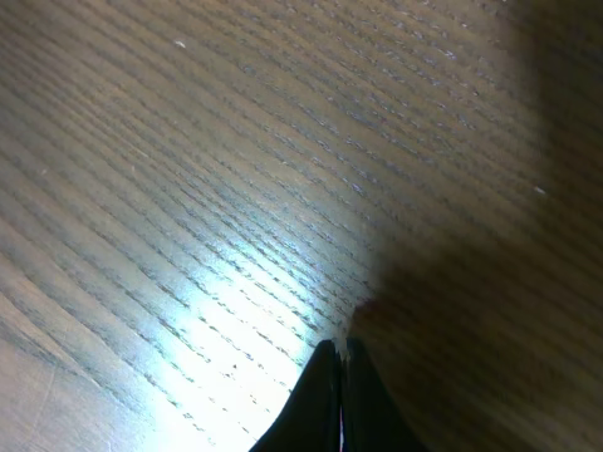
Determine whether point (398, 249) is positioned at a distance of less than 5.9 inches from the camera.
Yes
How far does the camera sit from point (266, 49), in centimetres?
10.9 centimetres
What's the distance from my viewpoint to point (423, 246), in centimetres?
10.2 centimetres
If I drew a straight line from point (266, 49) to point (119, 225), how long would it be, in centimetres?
6.4 centimetres
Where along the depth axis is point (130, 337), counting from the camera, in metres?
0.122 metres
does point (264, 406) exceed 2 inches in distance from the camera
Yes
